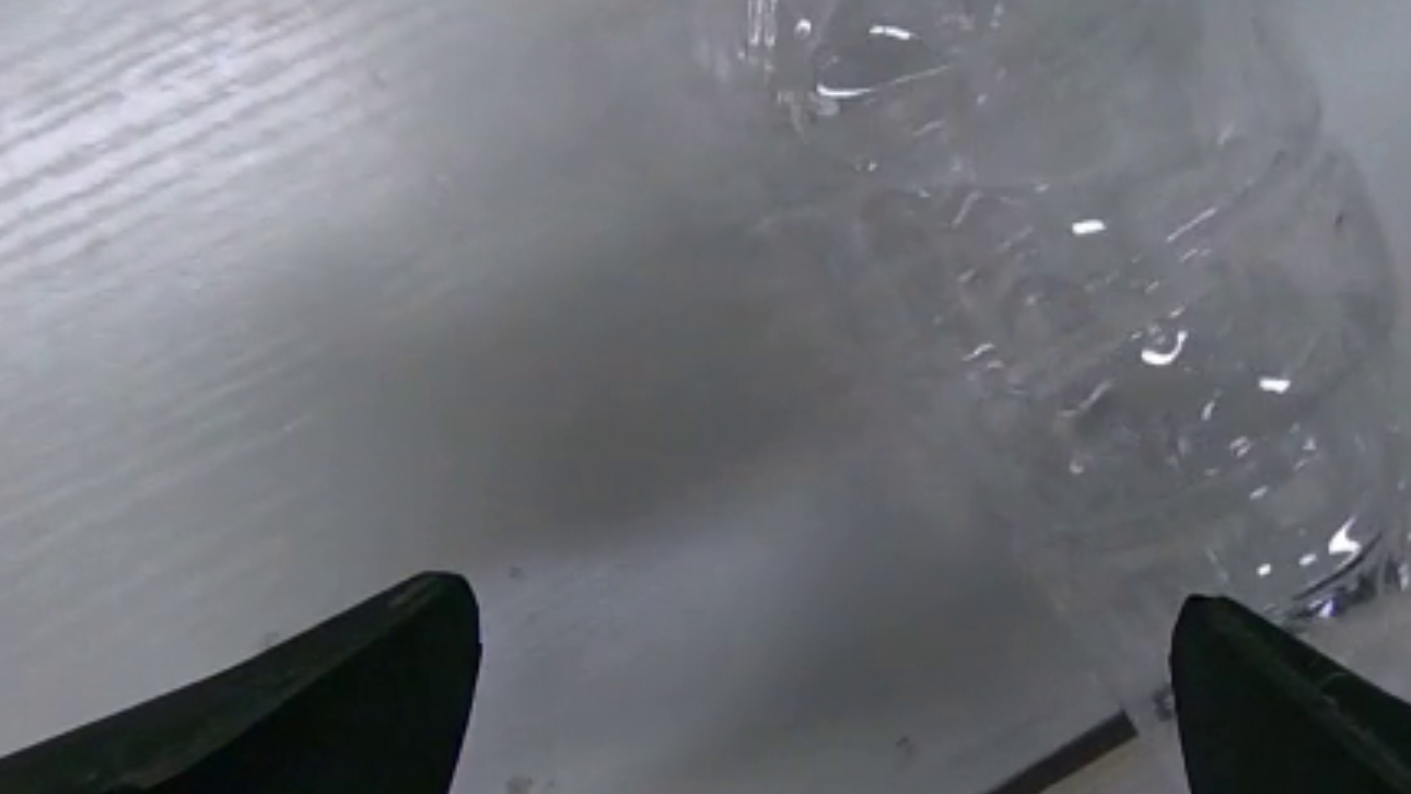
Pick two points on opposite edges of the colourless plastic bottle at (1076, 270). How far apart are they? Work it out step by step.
Actual span ≈ 8.0 cm
Opposite edges: (899, 362), (1328, 141)
Span in the image = √((1328 − 899)² + (362 − 141)²) = 483 px
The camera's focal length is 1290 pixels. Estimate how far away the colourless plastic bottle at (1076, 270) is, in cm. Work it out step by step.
Depth = focal length × actual span ÷ span in the image = 1290 × 8.0 ÷ 483 = 21.4 cm
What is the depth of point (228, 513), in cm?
17.7
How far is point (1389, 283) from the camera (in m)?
0.219
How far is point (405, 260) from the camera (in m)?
0.175
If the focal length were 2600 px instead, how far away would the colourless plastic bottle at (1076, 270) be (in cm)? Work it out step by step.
Depth = focal length × actual span ÷ span in the image = 2600 × 8.0 ÷ 483 = 43.1 cm
